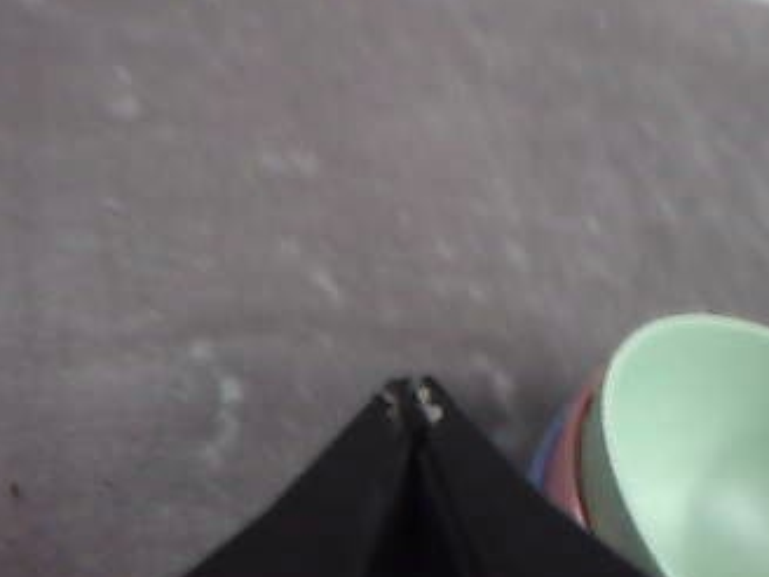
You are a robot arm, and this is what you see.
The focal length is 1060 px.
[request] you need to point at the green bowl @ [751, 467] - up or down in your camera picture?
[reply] Down.
